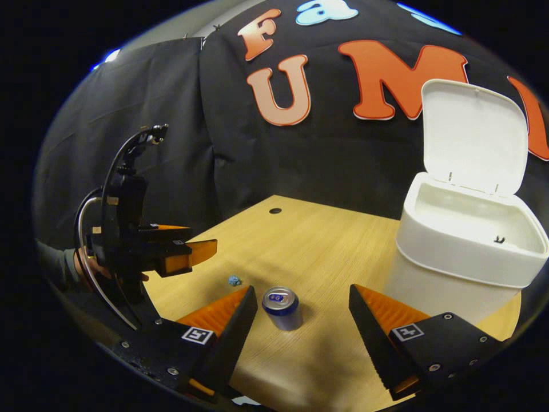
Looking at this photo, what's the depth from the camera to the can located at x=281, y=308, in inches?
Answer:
9.1 inches
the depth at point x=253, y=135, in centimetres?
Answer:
74.4 centimetres
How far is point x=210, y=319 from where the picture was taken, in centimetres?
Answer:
8.8 centimetres
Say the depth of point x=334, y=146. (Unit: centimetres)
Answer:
53.8 centimetres
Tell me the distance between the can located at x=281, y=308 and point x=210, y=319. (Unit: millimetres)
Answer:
177 millimetres
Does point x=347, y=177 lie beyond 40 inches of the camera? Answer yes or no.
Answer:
no
